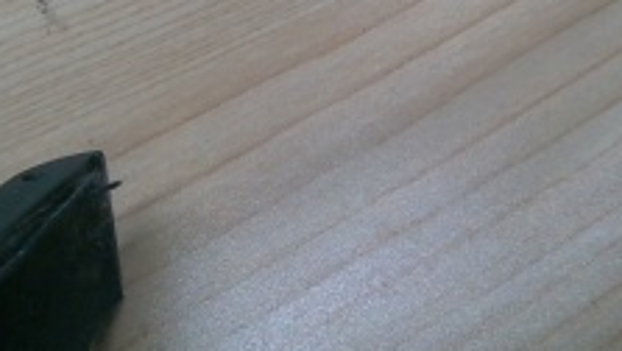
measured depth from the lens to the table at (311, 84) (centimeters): 11.1
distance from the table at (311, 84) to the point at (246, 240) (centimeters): 3.1
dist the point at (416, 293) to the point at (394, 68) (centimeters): 4.2
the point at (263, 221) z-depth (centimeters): 10.1
